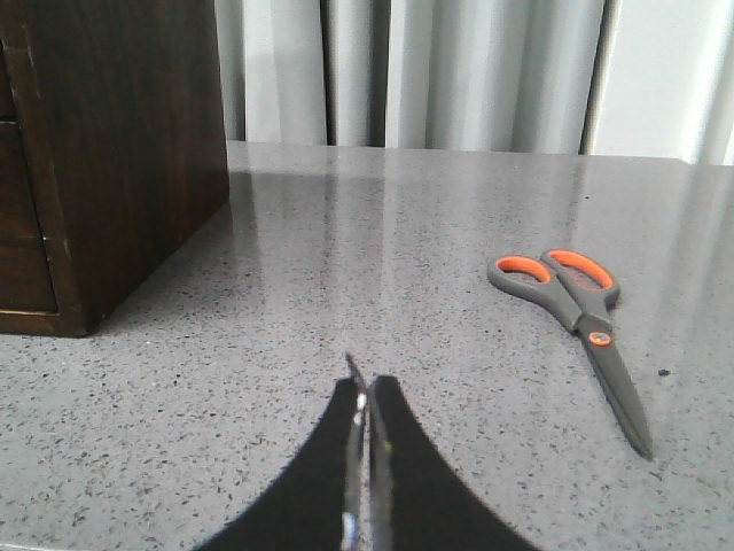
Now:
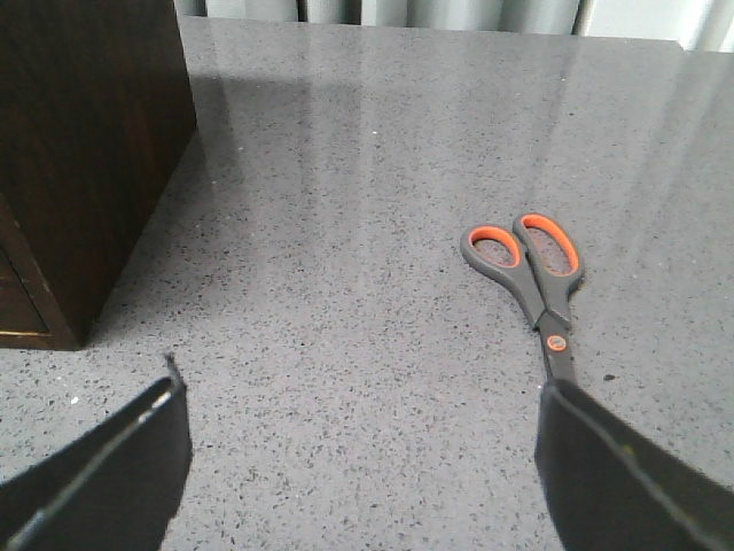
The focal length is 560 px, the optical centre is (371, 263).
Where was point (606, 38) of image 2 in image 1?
[612, 156]
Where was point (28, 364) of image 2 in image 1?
[28, 346]
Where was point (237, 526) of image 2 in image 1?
[237, 483]
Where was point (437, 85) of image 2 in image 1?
[456, 179]
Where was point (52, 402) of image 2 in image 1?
[46, 375]
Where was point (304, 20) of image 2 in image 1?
[333, 144]
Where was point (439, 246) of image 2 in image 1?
[465, 275]
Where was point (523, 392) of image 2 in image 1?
[568, 382]
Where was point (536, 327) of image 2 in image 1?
[575, 330]
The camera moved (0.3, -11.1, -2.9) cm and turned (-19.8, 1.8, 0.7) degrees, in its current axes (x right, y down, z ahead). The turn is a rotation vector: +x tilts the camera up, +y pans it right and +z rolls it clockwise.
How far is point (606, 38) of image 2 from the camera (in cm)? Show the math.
Same point in image 1: (612, 156)
Lens distortion: small
Without the rotation = (612, 156) rotated by (19.8, -1.8, -0.7) degrees = (621, -69)
Parallax in y = -69 - 38 = -107 px
Pixels from centre = -69 - 263 = -332 px
Depth = (focal length * move down - pixels from centre * move ahead) / parallax = (560 * (-11.1) - (-332) * (-2.9)) / (-107) = (-6216 - 962.8) / (-107) = -7178.8 / (-107) = 67.1 cm
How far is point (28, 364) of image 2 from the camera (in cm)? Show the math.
Same point in image 1: (28, 346)
Lens distortion: small
Without the rotation = (28, 346) rotated by (19.8, -1.8, -0.7) degrees = (0, 155)
Parallax in y = 155 - 364 = -209 px
Pixels from centre = 155 - 263 = -108 px
Depth = (focal length * move down - pixels from centre * move ahead) / parallax = (560 * (-11.1) - (-108) * (-2.9)) / (-209) = (-6216 - 313.2) / (-209) = -6529.2 / (-209) = 31.2 cm
